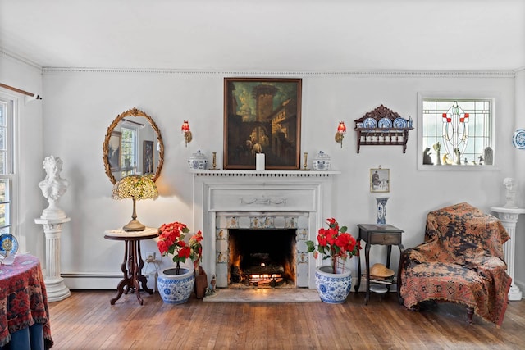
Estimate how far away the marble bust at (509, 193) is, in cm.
399.2
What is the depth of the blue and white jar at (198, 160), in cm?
401.6
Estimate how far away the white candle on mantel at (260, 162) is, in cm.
403.5
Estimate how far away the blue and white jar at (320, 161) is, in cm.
405.5
